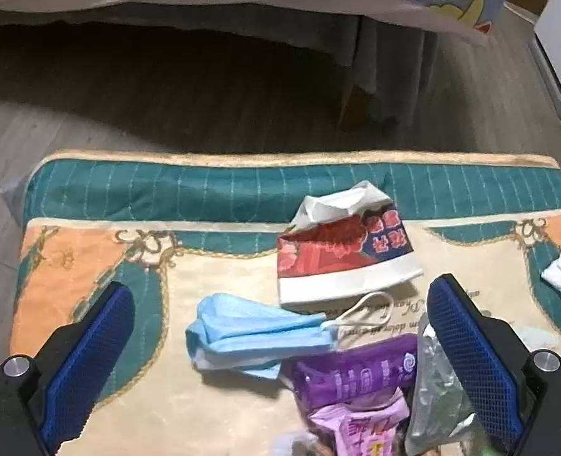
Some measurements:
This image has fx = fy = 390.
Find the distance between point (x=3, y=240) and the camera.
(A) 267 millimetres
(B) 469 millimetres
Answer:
B
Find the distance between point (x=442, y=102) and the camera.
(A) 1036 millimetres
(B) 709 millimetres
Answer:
B
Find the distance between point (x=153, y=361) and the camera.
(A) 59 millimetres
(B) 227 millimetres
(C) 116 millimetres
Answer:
B
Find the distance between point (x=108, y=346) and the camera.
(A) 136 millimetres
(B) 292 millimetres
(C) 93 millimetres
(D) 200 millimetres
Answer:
C
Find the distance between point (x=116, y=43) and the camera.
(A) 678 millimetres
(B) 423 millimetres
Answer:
A
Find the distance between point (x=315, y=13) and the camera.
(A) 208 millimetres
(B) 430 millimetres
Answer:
B
